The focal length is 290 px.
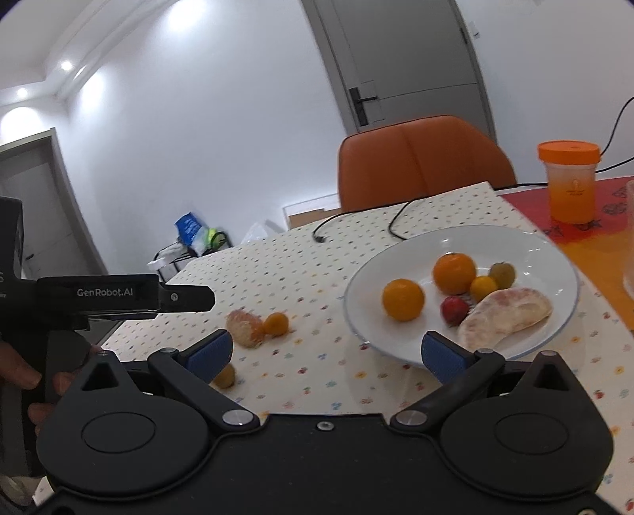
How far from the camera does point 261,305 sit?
1.235 feet

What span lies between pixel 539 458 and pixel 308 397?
20.0cm

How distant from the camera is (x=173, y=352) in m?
0.088

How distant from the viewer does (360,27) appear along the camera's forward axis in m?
1.296

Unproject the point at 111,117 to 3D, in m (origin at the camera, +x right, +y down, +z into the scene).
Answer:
(-1.748, -1.171, 1.721)

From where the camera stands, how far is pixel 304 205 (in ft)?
6.040

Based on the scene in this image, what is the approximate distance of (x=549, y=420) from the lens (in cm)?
4.5

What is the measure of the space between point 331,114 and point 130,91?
1578 mm

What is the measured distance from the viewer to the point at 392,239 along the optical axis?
43.2cm

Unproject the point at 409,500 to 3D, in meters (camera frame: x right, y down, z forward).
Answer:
(0.013, 0.038, 0.034)

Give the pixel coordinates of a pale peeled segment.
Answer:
[505, 311]

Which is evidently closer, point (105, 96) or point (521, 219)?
point (521, 219)

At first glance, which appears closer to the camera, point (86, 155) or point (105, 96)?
point (105, 96)

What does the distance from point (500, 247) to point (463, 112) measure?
1561mm

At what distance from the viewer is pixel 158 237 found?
2.153 meters

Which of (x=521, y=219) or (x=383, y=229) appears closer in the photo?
(x=521, y=219)

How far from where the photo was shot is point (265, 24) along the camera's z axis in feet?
4.427

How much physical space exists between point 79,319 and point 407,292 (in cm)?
24.2
